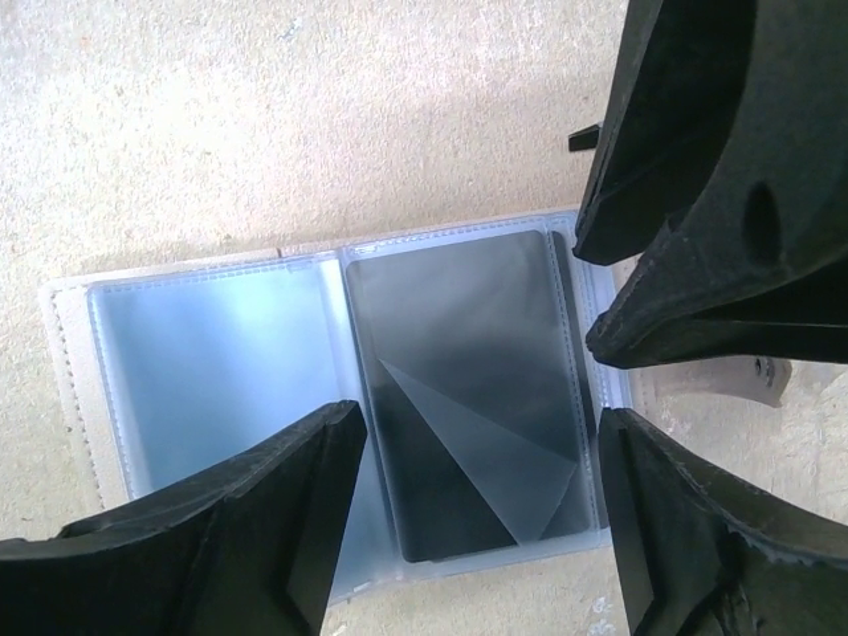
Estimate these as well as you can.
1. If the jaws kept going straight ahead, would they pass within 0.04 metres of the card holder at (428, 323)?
Yes.
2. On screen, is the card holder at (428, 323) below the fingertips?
No.
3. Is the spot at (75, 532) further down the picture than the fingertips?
Yes.
